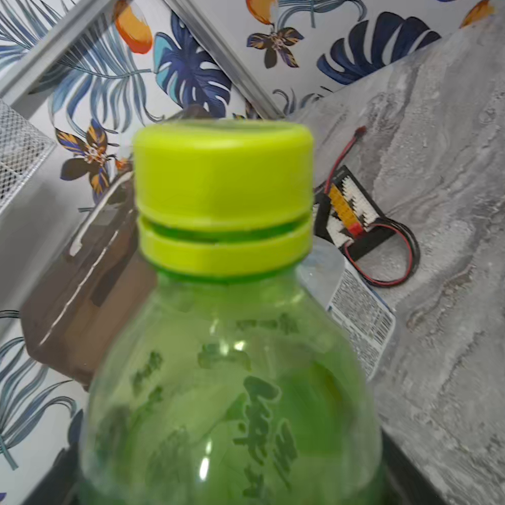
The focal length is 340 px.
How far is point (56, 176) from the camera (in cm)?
54.4
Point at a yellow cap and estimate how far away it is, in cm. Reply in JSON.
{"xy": [221, 174], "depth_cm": 6.0}
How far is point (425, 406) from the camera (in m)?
0.264
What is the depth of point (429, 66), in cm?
49.7
